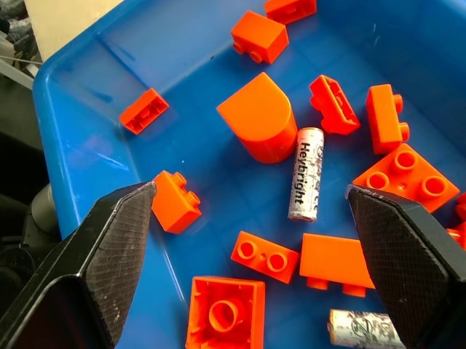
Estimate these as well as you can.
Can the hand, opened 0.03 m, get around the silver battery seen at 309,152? Yes.
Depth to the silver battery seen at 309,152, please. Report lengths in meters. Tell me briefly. Around 0.142 m.
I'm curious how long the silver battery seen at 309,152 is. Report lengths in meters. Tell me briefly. 0.046 m or so.
